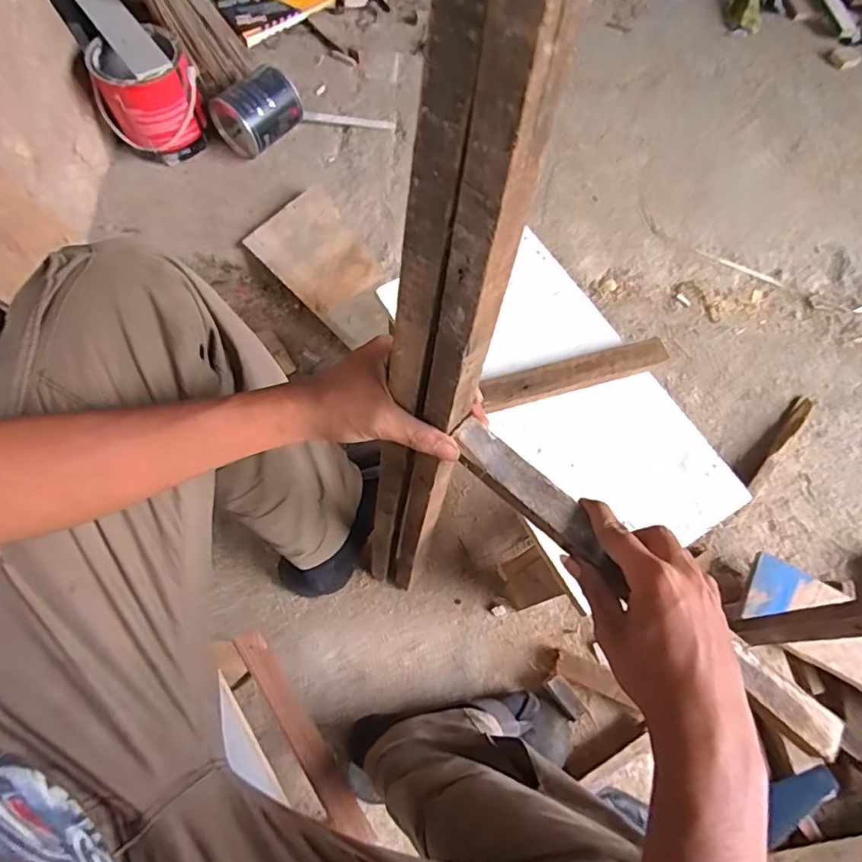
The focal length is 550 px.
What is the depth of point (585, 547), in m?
0.375
